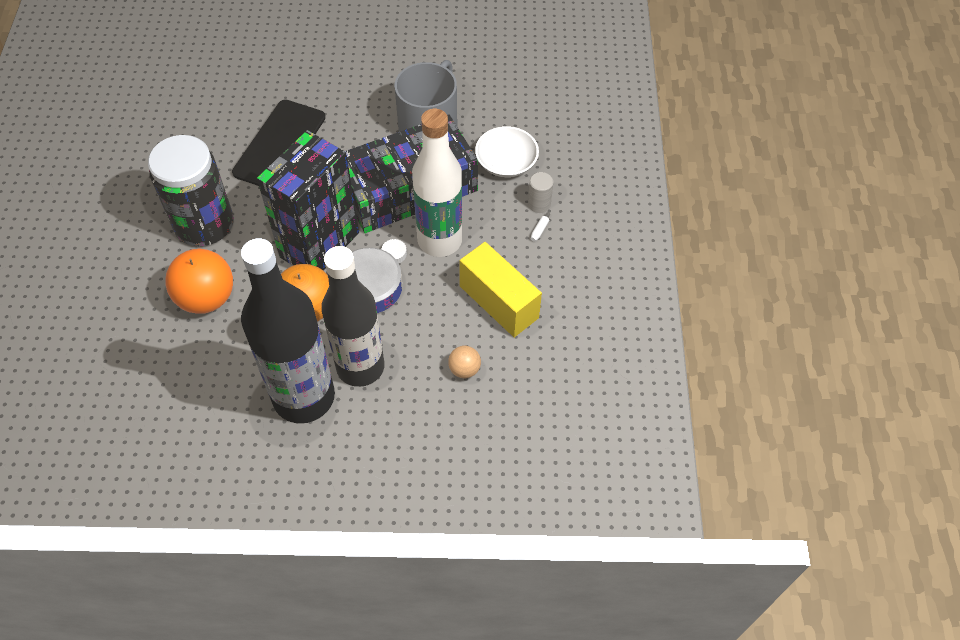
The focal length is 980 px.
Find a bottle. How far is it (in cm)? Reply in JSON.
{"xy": [437, 189], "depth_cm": 116.8}
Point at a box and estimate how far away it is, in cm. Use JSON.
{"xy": [309, 200], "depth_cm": 115.1}
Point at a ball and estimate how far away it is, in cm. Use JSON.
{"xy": [464, 361], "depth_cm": 116.4}
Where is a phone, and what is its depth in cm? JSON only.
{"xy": [276, 138], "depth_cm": 138.0}
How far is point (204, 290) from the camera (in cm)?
118.4
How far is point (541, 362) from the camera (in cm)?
120.7
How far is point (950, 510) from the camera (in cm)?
201.8
